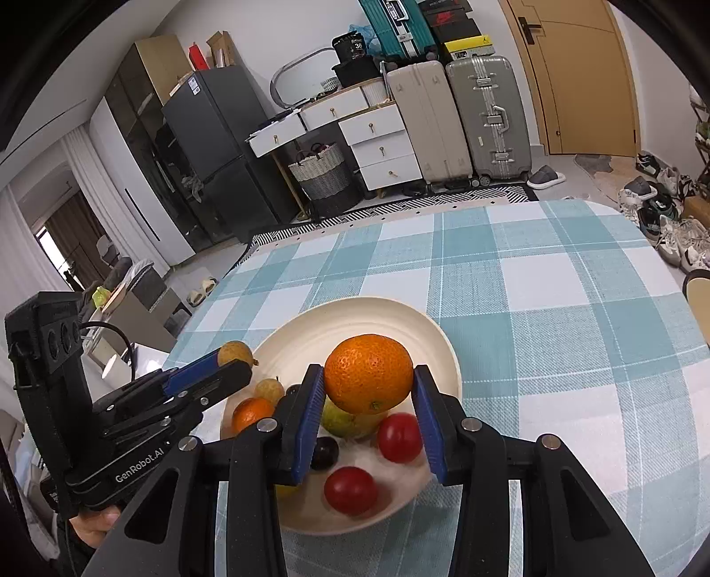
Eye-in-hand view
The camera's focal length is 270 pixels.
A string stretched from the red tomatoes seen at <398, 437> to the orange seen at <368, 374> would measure 6.2 cm.
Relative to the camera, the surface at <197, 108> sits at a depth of 120.5 cm.
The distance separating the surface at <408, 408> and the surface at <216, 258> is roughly 261.1 cm.
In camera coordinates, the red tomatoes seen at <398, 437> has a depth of 14.2 cm.
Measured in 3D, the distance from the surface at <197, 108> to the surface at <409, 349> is 209.4 cm.
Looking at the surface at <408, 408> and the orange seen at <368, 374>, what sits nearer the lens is the orange seen at <368, 374>.
